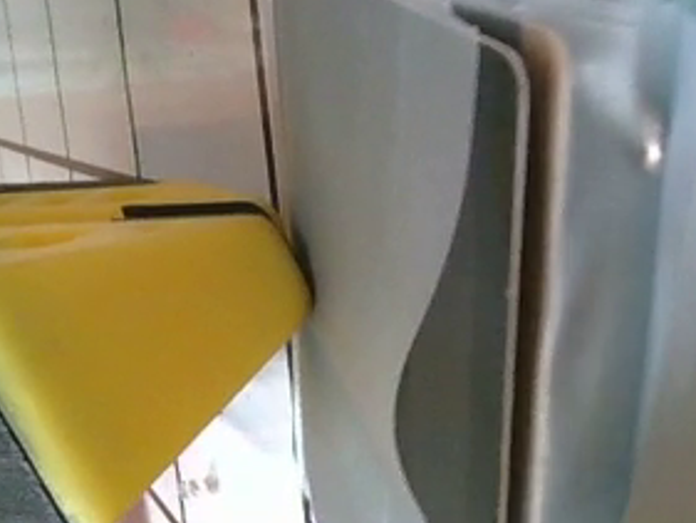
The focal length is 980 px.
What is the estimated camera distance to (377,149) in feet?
0.424

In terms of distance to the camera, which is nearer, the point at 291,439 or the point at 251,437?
the point at 291,439

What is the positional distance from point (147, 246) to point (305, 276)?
47 millimetres

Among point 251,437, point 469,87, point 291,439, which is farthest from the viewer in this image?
point 251,437

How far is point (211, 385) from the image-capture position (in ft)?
0.410

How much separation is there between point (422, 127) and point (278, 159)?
5.8cm

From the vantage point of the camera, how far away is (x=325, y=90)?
5.65 inches

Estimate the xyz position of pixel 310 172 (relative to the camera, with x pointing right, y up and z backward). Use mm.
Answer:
(-5, 14, -154)

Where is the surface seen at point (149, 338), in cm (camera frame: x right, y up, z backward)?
(-2.3, -0.9, -12.0)

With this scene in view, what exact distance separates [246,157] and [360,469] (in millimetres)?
63

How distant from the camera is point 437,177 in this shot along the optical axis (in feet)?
0.378

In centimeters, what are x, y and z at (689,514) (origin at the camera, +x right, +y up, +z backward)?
(3.1, -2.3, -8.6)

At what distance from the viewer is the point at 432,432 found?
12.6 centimetres

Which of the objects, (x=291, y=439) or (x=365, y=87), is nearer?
(x=365, y=87)

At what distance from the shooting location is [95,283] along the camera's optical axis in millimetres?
118

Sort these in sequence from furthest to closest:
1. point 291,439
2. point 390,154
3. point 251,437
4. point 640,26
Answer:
point 251,437
point 291,439
point 390,154
point 640,26

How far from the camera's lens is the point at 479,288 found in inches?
4.30

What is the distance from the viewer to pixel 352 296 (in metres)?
0.146

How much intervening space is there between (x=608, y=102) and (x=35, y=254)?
6.9 cm

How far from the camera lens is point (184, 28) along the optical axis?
0.683 ft

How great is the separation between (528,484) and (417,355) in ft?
0.084

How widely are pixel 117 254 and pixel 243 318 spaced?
0.019m

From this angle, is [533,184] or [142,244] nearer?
[533,184]
